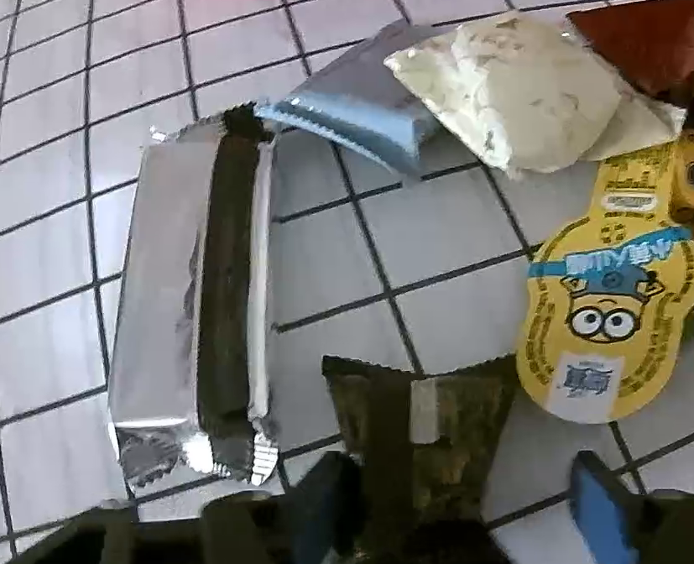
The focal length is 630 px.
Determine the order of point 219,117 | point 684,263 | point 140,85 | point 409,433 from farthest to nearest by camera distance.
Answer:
point 140,85, point 219,117, point 684,263, point 409,433

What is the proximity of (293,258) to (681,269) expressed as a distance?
120 mm

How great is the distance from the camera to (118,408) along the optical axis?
0.165 metres

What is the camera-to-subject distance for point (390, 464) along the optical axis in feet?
0.448

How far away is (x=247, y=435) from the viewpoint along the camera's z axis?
163 millimetres

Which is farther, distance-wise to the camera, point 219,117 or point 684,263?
point 219,117

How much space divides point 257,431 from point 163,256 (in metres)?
0.060

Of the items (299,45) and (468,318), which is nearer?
(468,318)

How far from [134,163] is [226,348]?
101 millimetres

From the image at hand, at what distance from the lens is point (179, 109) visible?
24.1cm

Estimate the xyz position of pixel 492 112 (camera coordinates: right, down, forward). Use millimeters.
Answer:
(38, -46, 163)

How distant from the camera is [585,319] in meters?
0.167

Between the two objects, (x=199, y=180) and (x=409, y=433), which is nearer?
(x=409, y=433)

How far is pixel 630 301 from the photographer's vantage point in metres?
0.163

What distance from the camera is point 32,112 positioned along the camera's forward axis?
0.253 metres

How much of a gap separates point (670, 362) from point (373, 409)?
0.257 ft

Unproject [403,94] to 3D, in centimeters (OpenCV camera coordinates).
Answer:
(1.8, -6.3, 20.6)

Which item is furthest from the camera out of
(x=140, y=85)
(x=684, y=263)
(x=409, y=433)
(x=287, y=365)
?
(x=140, y=85)

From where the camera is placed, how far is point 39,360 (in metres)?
0.197

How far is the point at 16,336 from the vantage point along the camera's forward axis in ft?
0.663

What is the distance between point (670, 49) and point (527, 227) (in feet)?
0.271

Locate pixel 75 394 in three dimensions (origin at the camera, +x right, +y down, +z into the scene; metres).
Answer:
(-0.090, 0.035, 0.190)

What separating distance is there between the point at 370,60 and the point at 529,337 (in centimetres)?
11.6
